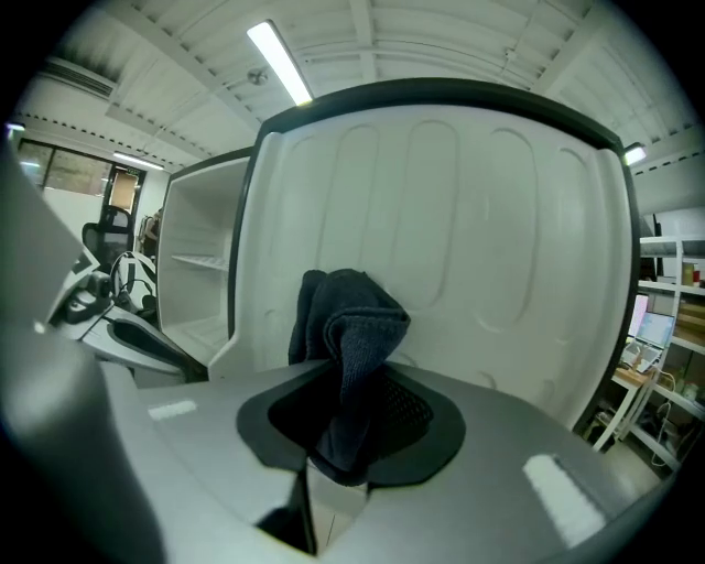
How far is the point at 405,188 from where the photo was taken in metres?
0.107

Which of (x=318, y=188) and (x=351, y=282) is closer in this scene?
(x=351, y=282)

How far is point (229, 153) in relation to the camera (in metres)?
0.222

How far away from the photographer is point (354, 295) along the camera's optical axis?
4.21 inches

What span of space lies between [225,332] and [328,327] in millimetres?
500

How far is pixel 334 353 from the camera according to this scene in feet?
0.315

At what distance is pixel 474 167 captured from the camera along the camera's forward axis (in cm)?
8.8

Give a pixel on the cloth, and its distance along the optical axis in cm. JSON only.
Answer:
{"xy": [347, 331], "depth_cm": 9.3}

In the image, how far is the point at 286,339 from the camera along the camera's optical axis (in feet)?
0.506

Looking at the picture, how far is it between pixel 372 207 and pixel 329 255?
0.163 feet

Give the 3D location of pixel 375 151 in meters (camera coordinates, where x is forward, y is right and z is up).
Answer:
(0.114, 0.017, 0.102)

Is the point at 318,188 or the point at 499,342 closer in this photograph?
the point at 499,342

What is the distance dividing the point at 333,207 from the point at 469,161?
0.358ft

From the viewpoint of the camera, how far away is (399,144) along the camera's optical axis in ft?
0.348

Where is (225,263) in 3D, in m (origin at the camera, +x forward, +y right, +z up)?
(0.349, -0.316, 0.037)

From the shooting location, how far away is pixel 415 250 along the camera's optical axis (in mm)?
107

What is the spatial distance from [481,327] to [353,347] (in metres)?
0.085

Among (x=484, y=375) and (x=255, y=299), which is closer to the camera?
(x=484, y=375)
